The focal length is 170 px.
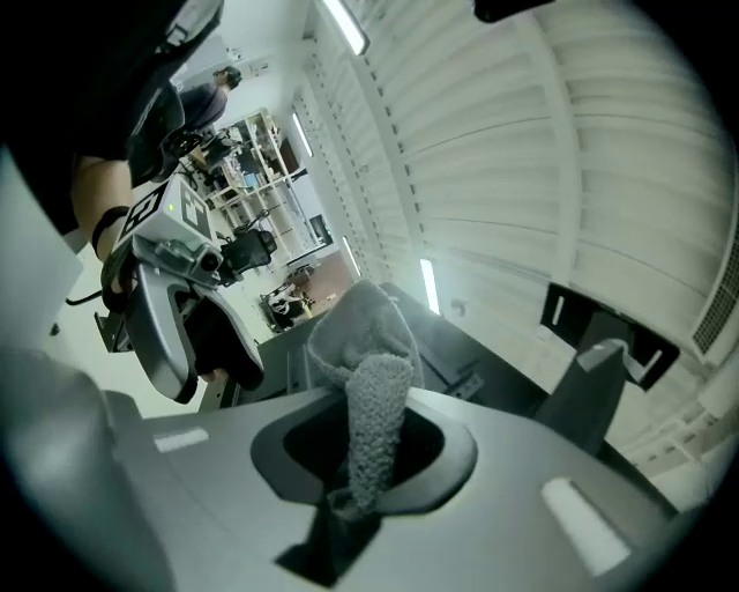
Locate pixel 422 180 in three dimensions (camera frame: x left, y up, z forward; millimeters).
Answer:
(-591, 1302, 1724)

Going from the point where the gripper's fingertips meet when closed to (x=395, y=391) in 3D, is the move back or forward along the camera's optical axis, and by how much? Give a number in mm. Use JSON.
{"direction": "back", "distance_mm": 28}

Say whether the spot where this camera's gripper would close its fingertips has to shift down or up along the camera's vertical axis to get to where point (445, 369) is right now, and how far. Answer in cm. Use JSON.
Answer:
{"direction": "down", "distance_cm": 8.0}

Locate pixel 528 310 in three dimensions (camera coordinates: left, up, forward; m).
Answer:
(-1.416, -0.129, 1.242)

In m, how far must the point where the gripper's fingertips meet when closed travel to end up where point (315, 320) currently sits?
0.49

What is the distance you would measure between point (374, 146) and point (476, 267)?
2.17m

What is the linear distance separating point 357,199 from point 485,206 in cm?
262.4

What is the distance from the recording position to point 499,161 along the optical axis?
0.91 meters

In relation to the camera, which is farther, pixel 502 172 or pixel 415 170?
pixel 415 170

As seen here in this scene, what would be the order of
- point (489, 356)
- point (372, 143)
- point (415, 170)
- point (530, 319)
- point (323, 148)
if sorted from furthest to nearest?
point (323, 148)
point (372, 143)
point (415, 170)
point (530, 319)
point (489, 356)

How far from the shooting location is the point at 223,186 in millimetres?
2699

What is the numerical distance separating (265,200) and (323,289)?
3.05 m

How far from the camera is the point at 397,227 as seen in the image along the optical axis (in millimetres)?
2695

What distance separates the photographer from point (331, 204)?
440.8cm

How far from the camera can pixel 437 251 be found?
2144 mm

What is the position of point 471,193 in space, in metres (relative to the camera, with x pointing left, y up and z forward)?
(-0.900, 0.905, 1.285)

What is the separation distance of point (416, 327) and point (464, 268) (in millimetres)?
1770

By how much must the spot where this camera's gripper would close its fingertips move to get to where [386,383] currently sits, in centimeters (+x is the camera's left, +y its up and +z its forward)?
(-1.5, 1.1, -2.7)

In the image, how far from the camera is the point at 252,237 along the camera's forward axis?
2010mm

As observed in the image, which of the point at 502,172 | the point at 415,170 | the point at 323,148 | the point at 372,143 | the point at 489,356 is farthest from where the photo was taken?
the point at 323,148

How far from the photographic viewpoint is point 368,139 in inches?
80.87

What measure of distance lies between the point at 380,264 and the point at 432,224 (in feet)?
6.81

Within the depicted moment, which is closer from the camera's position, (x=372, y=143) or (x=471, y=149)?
(x=471, y=149)

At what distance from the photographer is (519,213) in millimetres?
997

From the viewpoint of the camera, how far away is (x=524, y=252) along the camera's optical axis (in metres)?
1.10

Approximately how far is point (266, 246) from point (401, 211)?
1.86m

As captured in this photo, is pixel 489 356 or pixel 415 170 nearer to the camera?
pixel 489 356
